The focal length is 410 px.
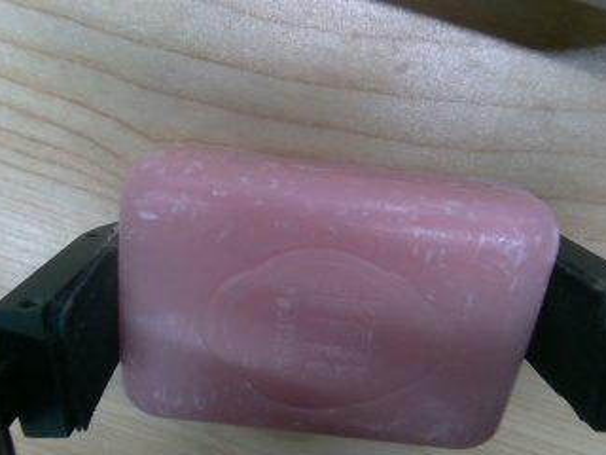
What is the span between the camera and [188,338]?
7.0cm

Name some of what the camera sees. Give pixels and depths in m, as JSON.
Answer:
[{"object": "pink soap bar", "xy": [330, 304], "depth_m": 0.067}]

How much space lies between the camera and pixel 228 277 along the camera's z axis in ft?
0.218

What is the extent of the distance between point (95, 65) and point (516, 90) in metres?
0.090

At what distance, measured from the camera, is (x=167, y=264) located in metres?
0.066

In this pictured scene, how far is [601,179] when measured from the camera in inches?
3.65

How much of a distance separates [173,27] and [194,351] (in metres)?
0.065

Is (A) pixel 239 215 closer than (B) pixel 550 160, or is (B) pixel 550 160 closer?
(A) pixel 239 215

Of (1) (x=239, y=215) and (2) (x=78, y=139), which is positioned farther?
(2) (x=78, y=139)

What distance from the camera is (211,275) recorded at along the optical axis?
0.066 metres

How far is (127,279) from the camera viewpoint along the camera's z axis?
6.8 cm

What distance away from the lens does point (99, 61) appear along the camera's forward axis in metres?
0.087

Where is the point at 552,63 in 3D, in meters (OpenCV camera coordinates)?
(0.051, -0.034, 0.086)

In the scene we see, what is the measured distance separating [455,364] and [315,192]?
0.123 ft

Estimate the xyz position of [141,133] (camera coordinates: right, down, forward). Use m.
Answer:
(-0.036, -0.021, 0.091)

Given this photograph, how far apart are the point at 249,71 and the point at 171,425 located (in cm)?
9.7

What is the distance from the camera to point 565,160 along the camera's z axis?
0.091 meters

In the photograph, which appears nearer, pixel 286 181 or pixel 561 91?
pixel 286 181
